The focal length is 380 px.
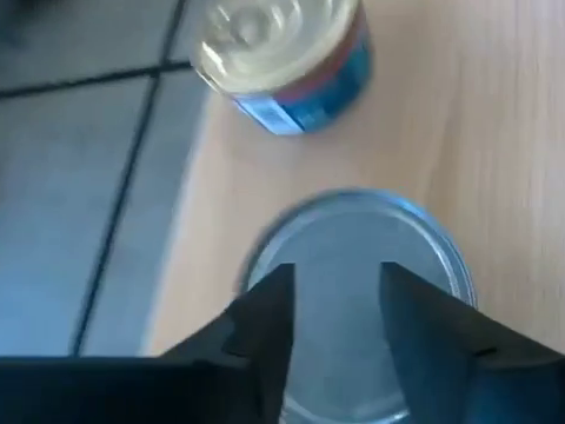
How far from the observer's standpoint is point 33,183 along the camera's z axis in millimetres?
2235

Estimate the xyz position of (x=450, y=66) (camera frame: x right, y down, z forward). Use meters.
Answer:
(0.149, -0.129, 0.330)

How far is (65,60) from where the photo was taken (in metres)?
2.515

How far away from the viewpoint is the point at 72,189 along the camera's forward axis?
2058mm

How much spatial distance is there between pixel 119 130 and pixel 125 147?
0.133m

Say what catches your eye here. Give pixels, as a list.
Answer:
- silver tin (358, 252)
- gold-topped tin (283, 53)

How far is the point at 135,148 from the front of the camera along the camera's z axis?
193.2 cm

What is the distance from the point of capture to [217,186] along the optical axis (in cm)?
40.5

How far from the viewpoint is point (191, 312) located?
1.208 feet

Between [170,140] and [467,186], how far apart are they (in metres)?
1.719

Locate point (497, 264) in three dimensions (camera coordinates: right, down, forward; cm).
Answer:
(15.5, 3.8, 26.5)

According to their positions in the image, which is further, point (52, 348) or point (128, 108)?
point (128, 108)

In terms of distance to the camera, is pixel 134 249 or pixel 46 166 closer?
pixel 134 249

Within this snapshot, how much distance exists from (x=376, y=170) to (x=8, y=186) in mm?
2636

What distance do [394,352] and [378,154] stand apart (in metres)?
0.264

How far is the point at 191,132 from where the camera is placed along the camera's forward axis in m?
1.792

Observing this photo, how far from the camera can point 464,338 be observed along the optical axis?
6.2cm

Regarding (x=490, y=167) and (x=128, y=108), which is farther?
(x=128, y=108)
